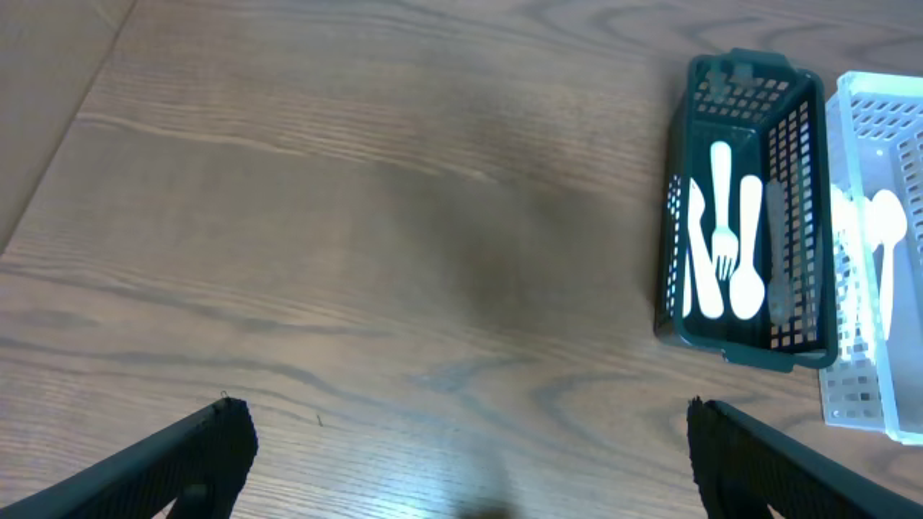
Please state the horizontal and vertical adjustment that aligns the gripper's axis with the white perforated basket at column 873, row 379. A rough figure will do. 329 millimeters right, 178 millimeters down
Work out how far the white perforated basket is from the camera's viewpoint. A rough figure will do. 372 millimeters
